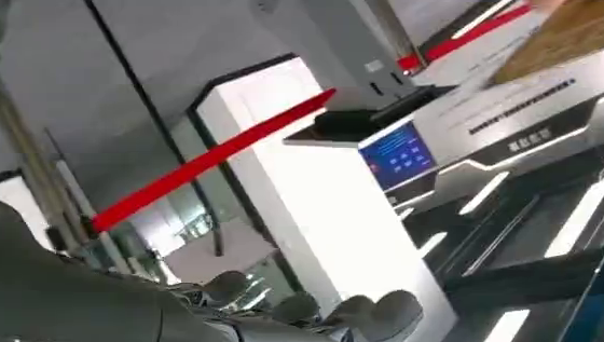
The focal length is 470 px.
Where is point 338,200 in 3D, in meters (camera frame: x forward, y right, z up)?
(3.516, 0.274, -0.223)

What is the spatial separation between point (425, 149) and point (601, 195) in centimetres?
314.5

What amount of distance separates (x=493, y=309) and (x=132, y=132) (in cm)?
303.3

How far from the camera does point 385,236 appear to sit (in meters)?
3.62

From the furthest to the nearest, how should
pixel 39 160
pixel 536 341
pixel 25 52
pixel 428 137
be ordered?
1. pixel 428 137
2. pixel 536 341
3. pixel 25 52
4. pixel 39 160

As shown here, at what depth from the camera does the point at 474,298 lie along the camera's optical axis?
12.481 ft

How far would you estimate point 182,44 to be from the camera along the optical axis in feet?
8.91

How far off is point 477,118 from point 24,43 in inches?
233.72

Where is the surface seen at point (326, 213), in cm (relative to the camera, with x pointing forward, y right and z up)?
(342.3, 18.0, -31.2)

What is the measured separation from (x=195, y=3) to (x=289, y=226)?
64.53 inches

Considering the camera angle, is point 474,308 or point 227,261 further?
point 474,308

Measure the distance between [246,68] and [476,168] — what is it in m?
4.02

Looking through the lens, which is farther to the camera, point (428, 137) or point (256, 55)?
point (428, 137)

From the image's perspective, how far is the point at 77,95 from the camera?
2.51 metres

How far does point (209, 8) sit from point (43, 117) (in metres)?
1.05

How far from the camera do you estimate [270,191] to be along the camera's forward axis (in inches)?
132.98

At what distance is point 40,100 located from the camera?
2339mm

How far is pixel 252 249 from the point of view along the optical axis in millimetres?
1488

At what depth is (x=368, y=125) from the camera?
47.59 inches

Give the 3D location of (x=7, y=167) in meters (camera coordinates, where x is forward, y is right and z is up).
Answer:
(2.799, -1.769, 0.018)

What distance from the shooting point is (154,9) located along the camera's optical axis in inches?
88.29

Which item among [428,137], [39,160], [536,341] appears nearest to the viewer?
[39,160]
